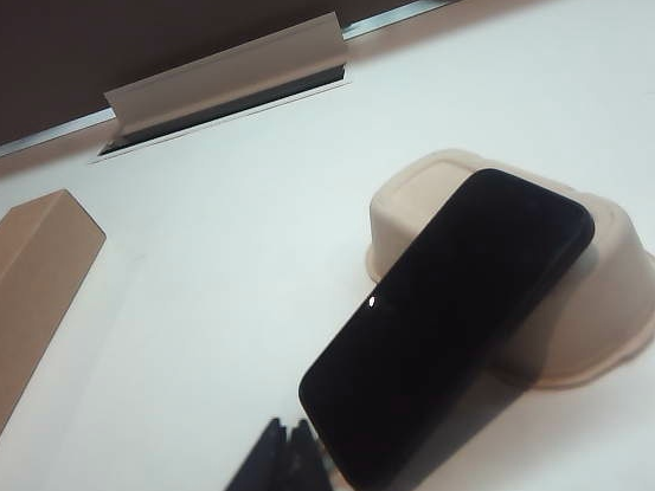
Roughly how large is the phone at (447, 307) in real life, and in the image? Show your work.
Actual size ≈ 16.1 cm
Edge pixels: (333, 459), (539, 186)
Size in the image = √((539 − 333)² + (459 − 186)²) = 342 px
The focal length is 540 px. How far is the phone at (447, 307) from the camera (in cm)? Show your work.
Depth = focal length × actual size / size in the image = 540 × 16.1 / 342 = 25.4 cm
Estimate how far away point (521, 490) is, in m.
0.23
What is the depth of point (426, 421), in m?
0.23
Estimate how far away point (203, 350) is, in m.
0.37
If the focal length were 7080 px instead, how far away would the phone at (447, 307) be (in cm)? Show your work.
Depth = focal length × actual size / size in the image = 7080 × 16.1 / 342 = 333.3 cm
